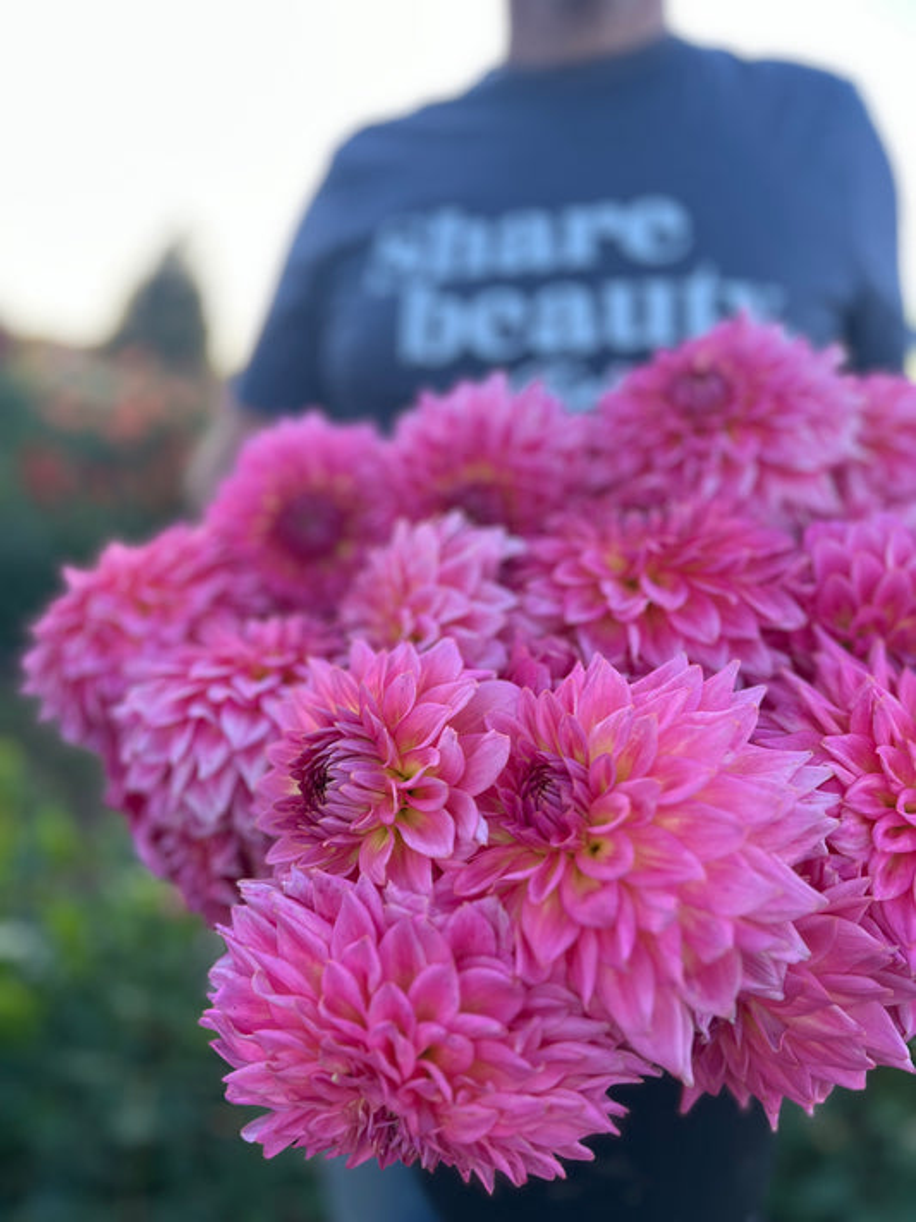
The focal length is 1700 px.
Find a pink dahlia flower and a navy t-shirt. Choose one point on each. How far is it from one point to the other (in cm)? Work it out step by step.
Pink dahlia flower: pixel (403, 1037), depth ≈ 64.7 cm
Navy t-shirt: pixel (586, 229), depth ≈ 114.7 cm
Difference across the image ≈ 43.4 cm
Depth difference = 114.7 − 64.7 = 50.0 cm
Distance = √(difference across the image² + depth difference²) = √(43.4² + 50.0²) = 66.2 cm
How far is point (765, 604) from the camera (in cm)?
73.4
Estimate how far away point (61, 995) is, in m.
1.52
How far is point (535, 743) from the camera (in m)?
0.68
